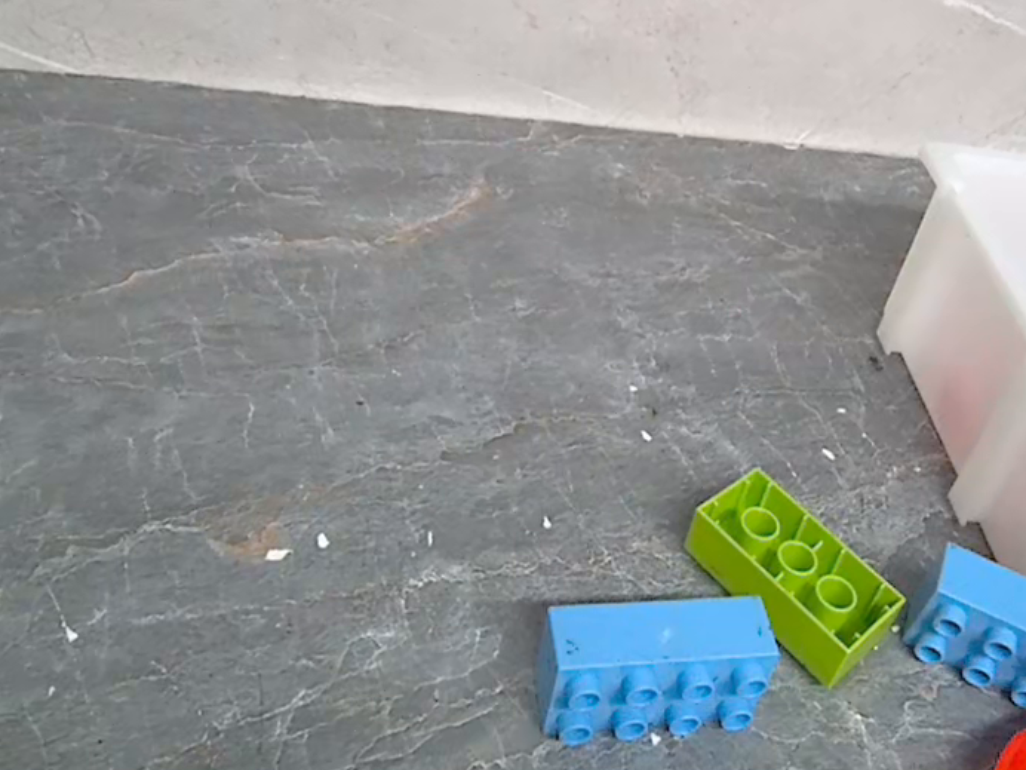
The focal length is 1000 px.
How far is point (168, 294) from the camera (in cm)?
38.2
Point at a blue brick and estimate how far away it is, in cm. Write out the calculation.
Location: (645, 666)
Opposite edges: (543, 677), (775, 665)
Span in pixels = √((775 - 543)² + (677 - 665)²) = 232 px
Actual span ≈ 6.6 cm
Distance = focal length × actual span / span in pixels = 1000 × 6.6 / 232 = 28.4 cm
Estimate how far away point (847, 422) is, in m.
0.403
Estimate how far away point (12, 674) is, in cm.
26.7
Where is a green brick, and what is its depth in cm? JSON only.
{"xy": [764, 543], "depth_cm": 32.7}
